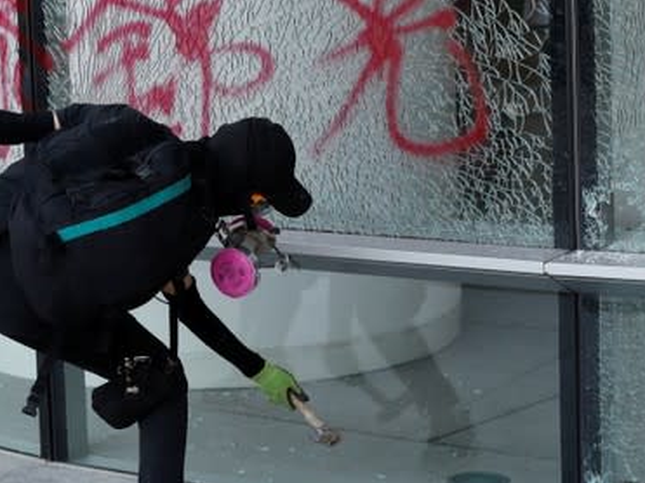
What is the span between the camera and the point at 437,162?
448 cm

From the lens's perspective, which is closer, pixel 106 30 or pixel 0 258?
pixel 0 258

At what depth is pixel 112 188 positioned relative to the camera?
3.90 meters

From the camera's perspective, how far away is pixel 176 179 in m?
3.90

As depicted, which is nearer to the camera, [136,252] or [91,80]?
[136,252]

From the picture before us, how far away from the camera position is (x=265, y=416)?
5.07 meters

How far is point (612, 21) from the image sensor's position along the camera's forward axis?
13.7 ft

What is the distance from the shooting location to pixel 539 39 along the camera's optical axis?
4249 millimetres

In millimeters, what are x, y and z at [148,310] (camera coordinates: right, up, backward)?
(-577, -228, -5439)

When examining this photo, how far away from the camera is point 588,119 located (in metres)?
4.22

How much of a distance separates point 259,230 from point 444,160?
0.55 metres

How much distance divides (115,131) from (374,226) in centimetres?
95

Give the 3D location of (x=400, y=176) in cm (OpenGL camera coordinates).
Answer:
(22, 18, -456)

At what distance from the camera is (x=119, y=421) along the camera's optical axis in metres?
4.15

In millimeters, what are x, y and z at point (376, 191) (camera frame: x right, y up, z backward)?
(150, 139, -4604)

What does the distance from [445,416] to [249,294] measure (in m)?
0.69

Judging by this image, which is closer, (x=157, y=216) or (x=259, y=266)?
(x=157, y=216)

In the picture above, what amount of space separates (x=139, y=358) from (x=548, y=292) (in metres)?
1.07

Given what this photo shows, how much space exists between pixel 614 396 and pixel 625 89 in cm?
79

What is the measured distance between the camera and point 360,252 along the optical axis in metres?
4.54

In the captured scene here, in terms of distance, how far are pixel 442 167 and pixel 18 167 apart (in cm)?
116
